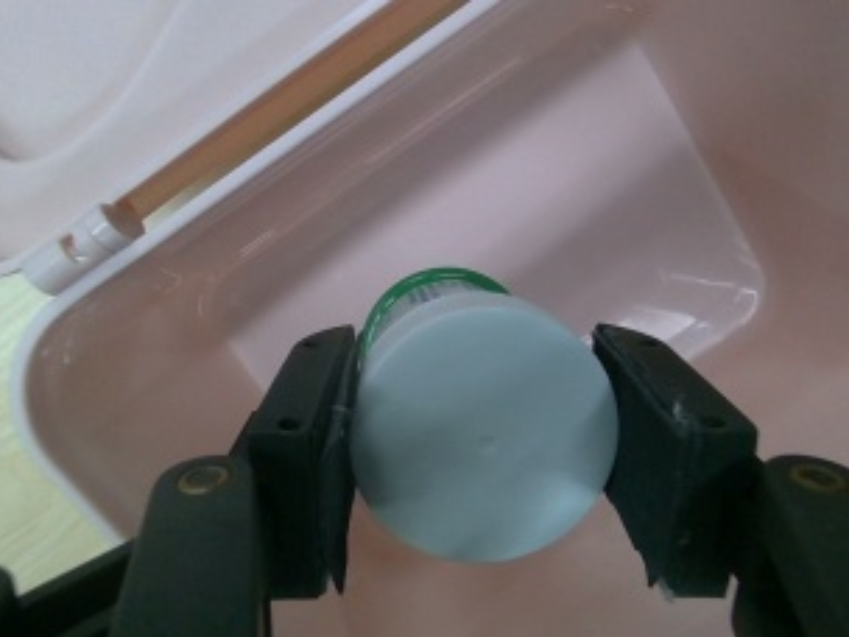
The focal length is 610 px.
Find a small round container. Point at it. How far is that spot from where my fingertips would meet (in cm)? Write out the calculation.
Where the fingertips would meet: pixel (468, 375), depth ≈ 11.4 cm
Small round container: pixel (484, 440), depth ≈ 8.9 cm
Ahead = object depth - fingertip depth = 8.9 - 11.4 = -2.5 cm
Right of the fingertips ≈ 0.0 cm
Down from the fingertips ≈ 0.8 cm
Distance = √(ahead² + right² + down²) = √((-2.5)² + 0.0² + 0.8²) = 2.6 cm
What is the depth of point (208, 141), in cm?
12.3
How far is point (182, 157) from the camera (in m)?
0.122
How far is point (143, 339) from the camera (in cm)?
18.9
